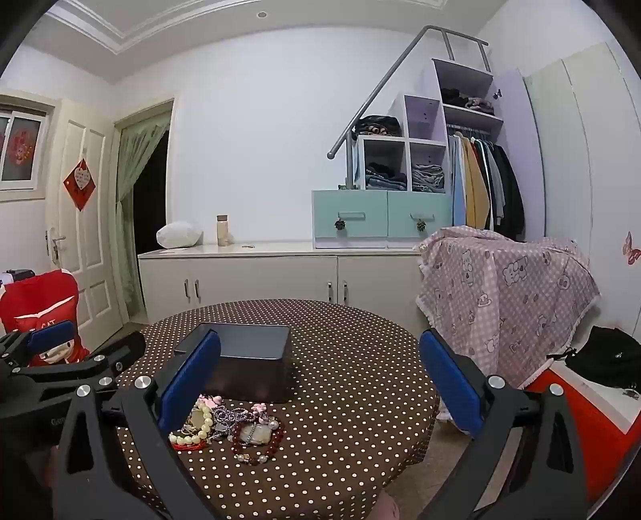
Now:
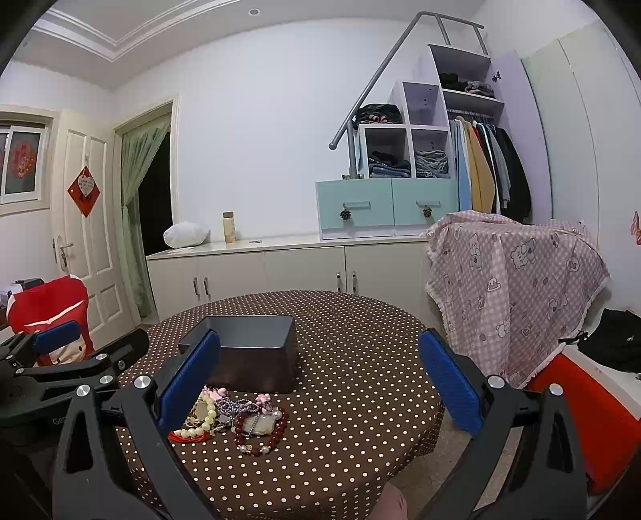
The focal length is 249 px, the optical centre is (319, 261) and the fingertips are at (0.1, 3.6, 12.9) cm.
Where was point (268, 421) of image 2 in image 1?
[264, 431]
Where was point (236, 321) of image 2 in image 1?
[232, 328]
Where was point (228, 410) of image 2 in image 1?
[225, 418]
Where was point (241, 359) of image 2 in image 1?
[236, 366]
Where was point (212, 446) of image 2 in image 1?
[209, 454]
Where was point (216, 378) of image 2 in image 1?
[211, 385]
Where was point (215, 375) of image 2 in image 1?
[209, 382]
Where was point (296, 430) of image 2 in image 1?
[293, 440]
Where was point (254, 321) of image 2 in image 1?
[250, 329]
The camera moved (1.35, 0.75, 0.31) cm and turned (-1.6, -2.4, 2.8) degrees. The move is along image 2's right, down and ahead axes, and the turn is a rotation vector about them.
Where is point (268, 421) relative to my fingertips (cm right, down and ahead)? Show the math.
Match in image 1: (264, 431)
Lens distortion: significant, but it mostly cancels in the depth
Without the rotation = (264, 431) rotated by (1.6, 2.4, -2.8) degrees = (284, 422)
Disparity in x = 284 - 268 = 16 px
Pixels from centre = 284 - 319 = -35 px
Depth = (focal length · move right - pixels from centre · move ahead) / disparity = (249 · 1.35 - (-35) · 0.31) / 16 = (336.15 - (-10.85)) / 16 = 347 / 16 = 21.7 cm
Right of the camera ≈ -5.4 cm
Down from the camera ≈ 16.7 cm
Offset = (right, down, depth) - fingertips = (-5.4, 16.7, 21.7) - (0.1, 3.6, 12.9) = (-5.5, 13.1, 8.8) cm
Would closing now pinch that exact spot? no
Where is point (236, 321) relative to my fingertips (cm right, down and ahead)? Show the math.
Match in image 1: (232, 328)
Lens distortion: small
Without the rotation = (232, 328) rotated by (1.6, 2.4, -2.8) degrees = (247, 324)
Disparity in x = 247 - 236 = 11 px
Pixels from centre = 247 - 319 = -72 px
Depth = (focal length · move right - pixels from centre · move ahead) / disparity = (249 · 1.35 - (-72) · 0.31) / 11 = (336.15 - (-22.32)) / 11 = 358.47 / 11 = 32.6 cm
Right of the camera ≈ -11.6 cm
Down from the camera ≈ 8.3 cm
Offset = (right, down, depth) - fingertips = (-11.6, 8.3, 32.6) - (0.1, 3.6, 12.9) = (-11.7, 4.7, 19.7) cm
Would closing now pinch that exact spot? no
